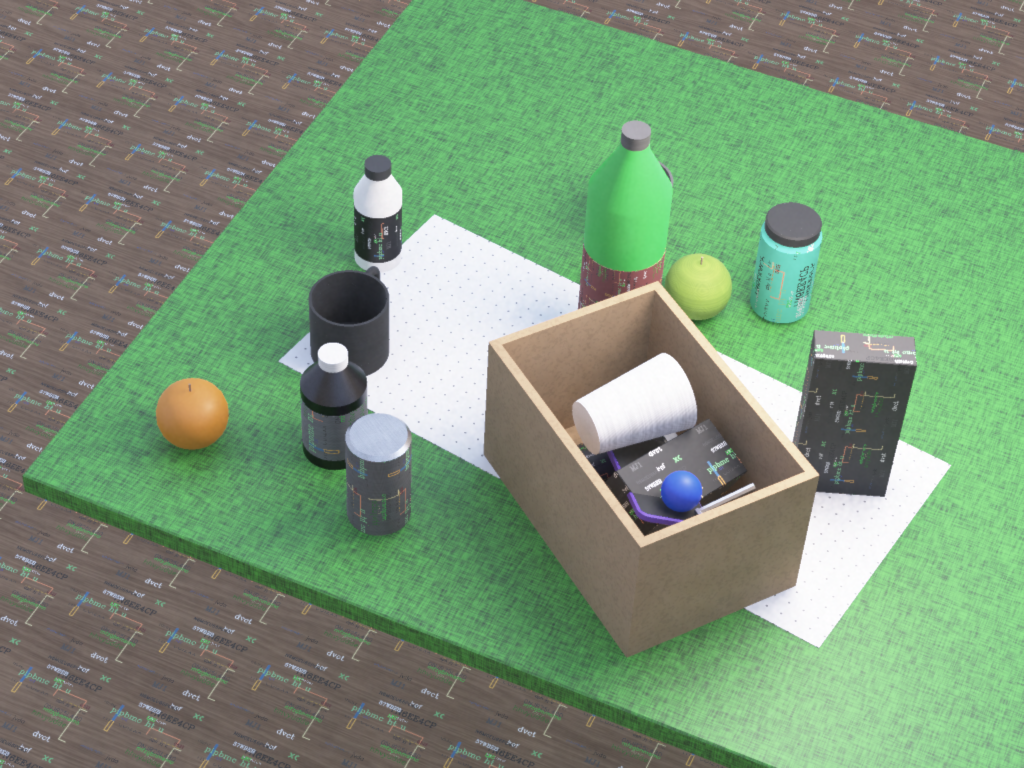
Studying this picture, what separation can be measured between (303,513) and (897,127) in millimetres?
954

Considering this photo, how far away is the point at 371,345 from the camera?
2417 millimetres

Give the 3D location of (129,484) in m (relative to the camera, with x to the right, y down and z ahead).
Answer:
(-0.398, 0.105, 2.328)

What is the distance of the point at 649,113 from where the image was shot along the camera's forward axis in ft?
9.12

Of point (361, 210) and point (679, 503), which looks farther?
point (361, 210)

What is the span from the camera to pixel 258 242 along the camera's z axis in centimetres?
259.0

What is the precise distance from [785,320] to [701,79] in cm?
44.7

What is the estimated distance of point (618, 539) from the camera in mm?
2116

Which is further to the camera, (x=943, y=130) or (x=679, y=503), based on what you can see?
(x=943, y=130)

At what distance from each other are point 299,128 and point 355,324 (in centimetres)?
186.0

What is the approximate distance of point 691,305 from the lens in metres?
2.49

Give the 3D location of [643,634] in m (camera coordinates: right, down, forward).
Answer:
(0.128, 0.245, 2.183)

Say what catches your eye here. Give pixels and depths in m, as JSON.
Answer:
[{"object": "bottle", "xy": [330, 405], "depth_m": 2.282}, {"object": "cup", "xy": [636, 407], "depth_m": 2.197}]

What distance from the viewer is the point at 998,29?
448.4 cm

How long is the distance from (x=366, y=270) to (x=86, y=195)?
1698mm

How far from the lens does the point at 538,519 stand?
229.0 cm

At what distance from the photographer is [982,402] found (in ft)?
8.07
